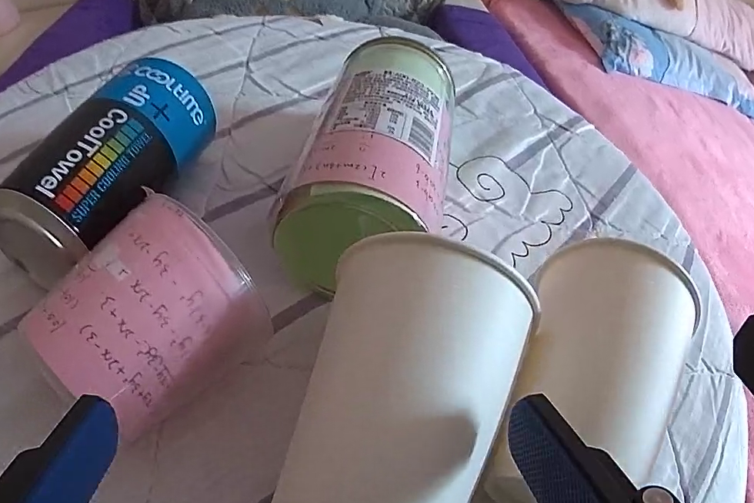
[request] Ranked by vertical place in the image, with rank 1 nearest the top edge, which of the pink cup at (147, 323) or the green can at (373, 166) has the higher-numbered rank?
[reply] the pink cup
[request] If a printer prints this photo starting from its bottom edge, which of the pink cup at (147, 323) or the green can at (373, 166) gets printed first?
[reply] the pink cup
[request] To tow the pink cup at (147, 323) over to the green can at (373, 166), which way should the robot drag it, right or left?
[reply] right
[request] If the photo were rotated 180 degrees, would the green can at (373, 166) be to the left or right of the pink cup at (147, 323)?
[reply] left
